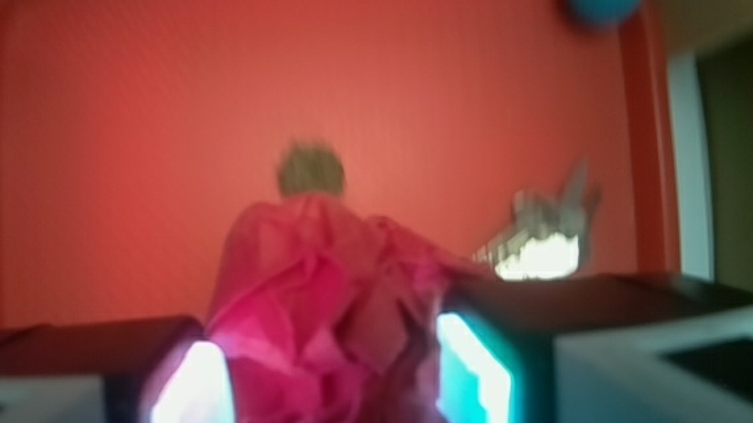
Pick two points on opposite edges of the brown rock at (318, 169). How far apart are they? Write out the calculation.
Real size ≈ 3.7 cm
Edges: (278, 169), (342, 169)
Apparent size = 342 - 278 = 64 px
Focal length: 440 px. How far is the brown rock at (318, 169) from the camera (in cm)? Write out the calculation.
Distance from the camera = focal length × real size / apparent size = 440 × 3.7 / 64 = 25.4 cm
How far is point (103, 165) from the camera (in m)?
0.253
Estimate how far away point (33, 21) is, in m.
0.258
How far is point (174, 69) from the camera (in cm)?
25.6
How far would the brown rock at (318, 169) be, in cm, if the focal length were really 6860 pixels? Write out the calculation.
Distance from the camera = focal length × real size / apparent size = 6860 × 3.7 / 64 = 396.6 cm
